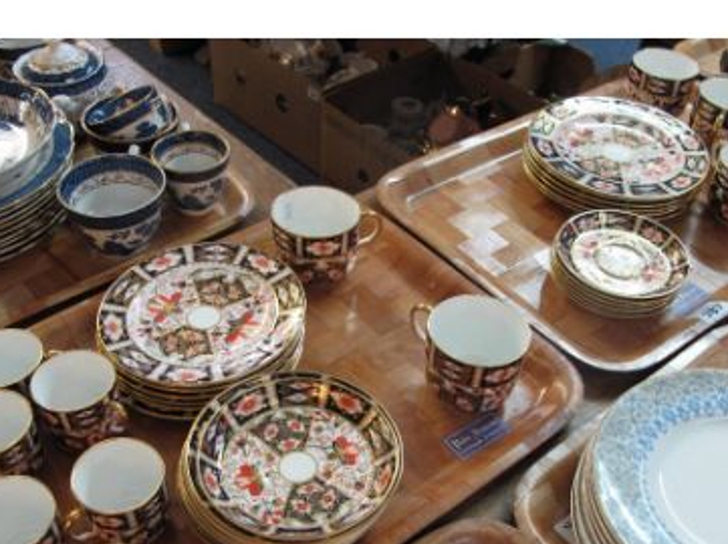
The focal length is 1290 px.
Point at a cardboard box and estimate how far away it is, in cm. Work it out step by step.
Position in the image: (374, 107)
Opposite edges: (323, 146), (493, 73)
Span in pixels = √((493 - 323)² + (146 - 73)²) = 185 px
Physical span ≈ 22.9 cm
Distance from the camera = focal length × physical span / span in pixels = 1290 × 22.9 / 185 = 159.7 cm
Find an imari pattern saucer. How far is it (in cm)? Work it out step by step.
Position in the image: (293, 458)
Opposite edges: (184, 458), (402, 458)
Span in pixels = 402 - 184 = 218 px
Physical span ≈ 14.7 cm
Distance from the camera = focal length × physical span / span in pixels = 1290 × 14.7 / 218 = 87.0 cm
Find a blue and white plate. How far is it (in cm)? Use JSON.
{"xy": [19, 190], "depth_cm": 99.8}
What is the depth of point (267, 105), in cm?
176.6
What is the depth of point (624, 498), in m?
0.83
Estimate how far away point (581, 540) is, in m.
0.84
